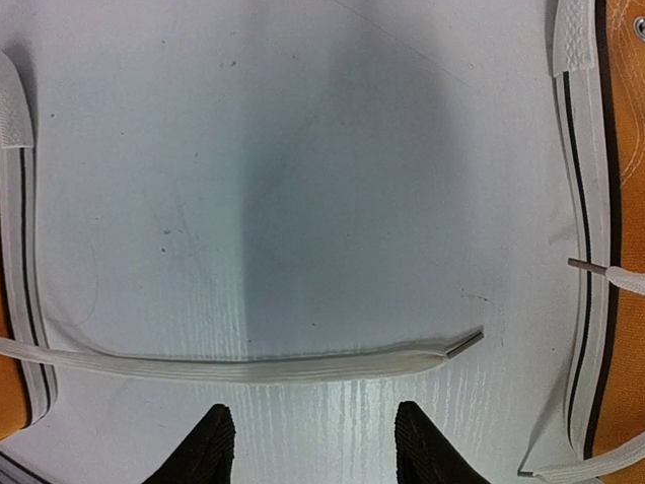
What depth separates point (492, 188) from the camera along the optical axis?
0.123 m

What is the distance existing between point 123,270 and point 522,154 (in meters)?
0.183

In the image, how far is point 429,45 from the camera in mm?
120

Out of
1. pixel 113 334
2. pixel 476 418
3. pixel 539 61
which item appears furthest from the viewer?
pixel 113 334

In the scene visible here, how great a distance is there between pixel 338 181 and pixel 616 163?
4.08 inches

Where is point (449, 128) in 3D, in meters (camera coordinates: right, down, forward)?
(0.049, -0.043, 0.123)

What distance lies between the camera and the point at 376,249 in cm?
13.2

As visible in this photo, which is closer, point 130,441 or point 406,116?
point 406,116

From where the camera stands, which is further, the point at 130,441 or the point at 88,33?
the point at 130,441

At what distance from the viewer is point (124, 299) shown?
0.494 feet

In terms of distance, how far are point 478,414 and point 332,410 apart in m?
0.066

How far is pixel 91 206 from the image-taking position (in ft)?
0.485

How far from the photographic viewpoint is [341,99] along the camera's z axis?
127 millimetres

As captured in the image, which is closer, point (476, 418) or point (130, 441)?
point (476, 418)

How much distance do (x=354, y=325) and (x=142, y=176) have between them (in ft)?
0.371

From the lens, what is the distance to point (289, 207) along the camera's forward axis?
0.441 ft

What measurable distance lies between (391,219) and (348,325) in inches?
1.77

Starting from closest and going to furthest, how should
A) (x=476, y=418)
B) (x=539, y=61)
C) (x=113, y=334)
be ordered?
(x=539, y=61), (x=476, y=418), (x=113, y=334)

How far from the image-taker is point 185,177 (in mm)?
139

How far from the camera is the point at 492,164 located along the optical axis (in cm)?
12.2

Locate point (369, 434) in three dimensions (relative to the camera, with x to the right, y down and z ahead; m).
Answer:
(0.022, 0.087, 0.141)

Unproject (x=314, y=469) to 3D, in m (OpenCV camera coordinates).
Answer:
(-0.003, 0.112, 0.148)

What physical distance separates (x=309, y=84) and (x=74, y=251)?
0.473 feet
